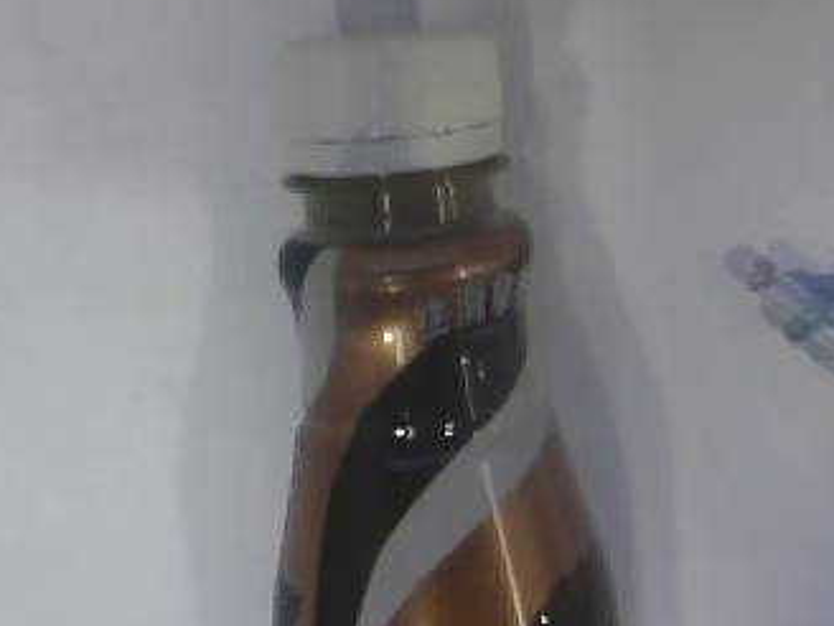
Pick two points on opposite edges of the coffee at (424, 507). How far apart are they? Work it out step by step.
Real span ~ 4.5 cm
Edges: (286, 519), (580, 495)
Span in the image = sqrt((580 - 286)**2 + (519 - 495)**2) = 295 px
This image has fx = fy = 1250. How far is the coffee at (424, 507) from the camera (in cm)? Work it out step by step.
Distance = focal length * real span / span in the image = 1250 * 4.5 / 295 = 19.1 cm
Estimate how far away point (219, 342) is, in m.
0.217
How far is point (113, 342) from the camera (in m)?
0.216
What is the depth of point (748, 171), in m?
0.211
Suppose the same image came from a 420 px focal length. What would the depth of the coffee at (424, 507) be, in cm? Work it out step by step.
Distance = focal length * real span / span in the image = 420 * 4.5 / 295 = 6.4 cm
